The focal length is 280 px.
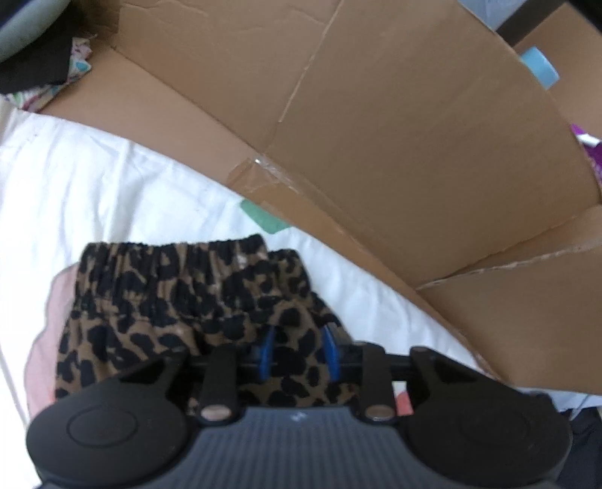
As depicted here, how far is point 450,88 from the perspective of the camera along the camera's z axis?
0.140 m

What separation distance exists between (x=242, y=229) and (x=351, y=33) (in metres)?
0.179

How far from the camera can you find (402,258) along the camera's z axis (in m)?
0.282

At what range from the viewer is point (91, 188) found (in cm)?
17.6

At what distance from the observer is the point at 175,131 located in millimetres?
250

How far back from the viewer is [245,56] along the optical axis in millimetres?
204

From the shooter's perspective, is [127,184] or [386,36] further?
[127,184]

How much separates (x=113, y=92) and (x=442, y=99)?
0.334 meters

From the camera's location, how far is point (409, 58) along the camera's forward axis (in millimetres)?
141

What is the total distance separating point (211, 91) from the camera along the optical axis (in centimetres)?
25.3

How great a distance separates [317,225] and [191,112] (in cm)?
19.7

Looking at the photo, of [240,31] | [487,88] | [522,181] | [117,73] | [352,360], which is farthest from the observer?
[117,73]

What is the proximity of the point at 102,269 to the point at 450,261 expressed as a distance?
299 mm

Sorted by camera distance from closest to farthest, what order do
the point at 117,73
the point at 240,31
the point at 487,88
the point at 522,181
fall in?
the point at 487,88
the point at 522,181
the point at 240,31
the point at 117,73

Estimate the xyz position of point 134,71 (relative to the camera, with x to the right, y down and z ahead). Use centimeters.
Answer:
(-21.7, -25.2, 24.9)

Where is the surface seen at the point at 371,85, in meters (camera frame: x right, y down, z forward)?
(0.052, -0.132, 0.171)

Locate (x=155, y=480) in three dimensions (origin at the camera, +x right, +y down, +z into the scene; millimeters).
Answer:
(-27, 41, 35)

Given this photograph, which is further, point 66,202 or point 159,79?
point 159,79

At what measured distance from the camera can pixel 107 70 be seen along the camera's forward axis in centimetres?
23.0

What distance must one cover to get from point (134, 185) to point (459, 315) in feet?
1.190

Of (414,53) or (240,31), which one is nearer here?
(414,53)

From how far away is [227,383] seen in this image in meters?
0.073

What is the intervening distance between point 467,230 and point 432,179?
0.183 feet
